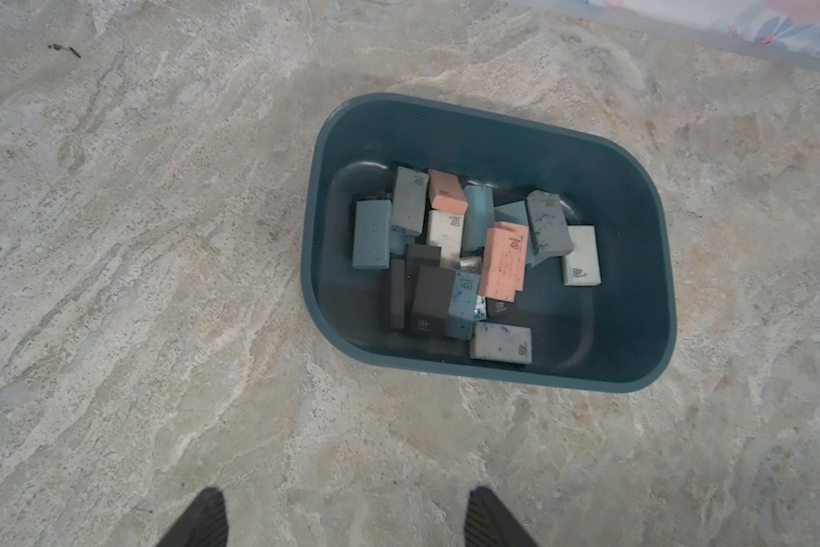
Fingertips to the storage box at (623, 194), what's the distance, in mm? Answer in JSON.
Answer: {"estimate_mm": 313}
